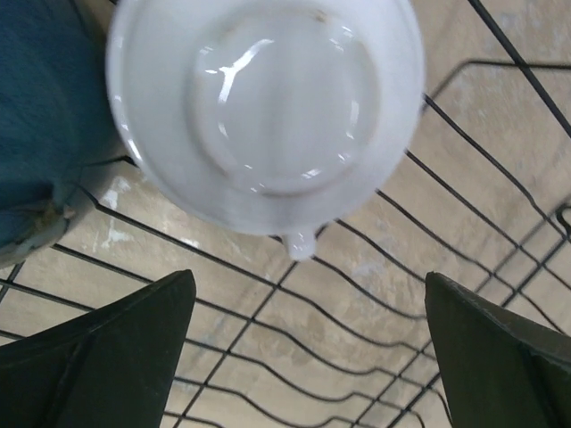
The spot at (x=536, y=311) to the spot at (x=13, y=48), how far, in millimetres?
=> 392 millimetres.
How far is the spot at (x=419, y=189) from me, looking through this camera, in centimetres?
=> 24.1 centimetres.
